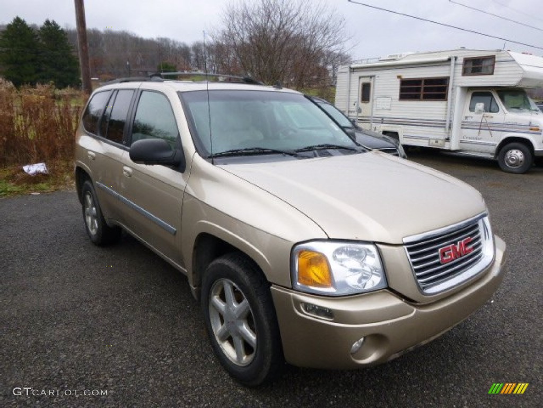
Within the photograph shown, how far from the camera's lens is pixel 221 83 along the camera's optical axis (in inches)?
140

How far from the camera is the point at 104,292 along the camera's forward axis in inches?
141

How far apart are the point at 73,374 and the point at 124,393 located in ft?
1.30

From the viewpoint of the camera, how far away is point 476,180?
9133 mm

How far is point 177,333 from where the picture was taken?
2.97 metres

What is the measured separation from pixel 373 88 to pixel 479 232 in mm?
10923

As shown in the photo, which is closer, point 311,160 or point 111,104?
point 311,160

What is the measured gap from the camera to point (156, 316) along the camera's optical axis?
320cm

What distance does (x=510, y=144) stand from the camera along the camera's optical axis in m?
9.97

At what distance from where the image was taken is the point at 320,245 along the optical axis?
1939 mm

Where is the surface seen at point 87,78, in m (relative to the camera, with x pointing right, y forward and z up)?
(-5.41, 12.16, 3.66)

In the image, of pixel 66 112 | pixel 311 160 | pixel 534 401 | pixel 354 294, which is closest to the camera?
pixel 354 294

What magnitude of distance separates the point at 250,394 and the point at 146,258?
2380 mm

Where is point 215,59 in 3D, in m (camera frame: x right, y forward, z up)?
(-1.94, 14.40, 5.00)

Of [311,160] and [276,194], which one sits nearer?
[276,194]

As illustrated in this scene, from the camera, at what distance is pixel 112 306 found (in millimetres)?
3359

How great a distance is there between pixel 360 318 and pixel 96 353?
185cm

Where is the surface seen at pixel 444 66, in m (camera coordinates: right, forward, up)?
(4.48, 10.75, 3.57)

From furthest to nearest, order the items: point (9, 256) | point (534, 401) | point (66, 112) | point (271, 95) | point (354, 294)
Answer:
point (66, 112), point (9, 256), point (271, 95), point (534, 401), point (354, 294)

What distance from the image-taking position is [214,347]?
8.54ft

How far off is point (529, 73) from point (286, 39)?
10024 millimetres

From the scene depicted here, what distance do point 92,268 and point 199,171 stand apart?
2151 mm

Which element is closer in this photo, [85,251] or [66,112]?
[85,251]
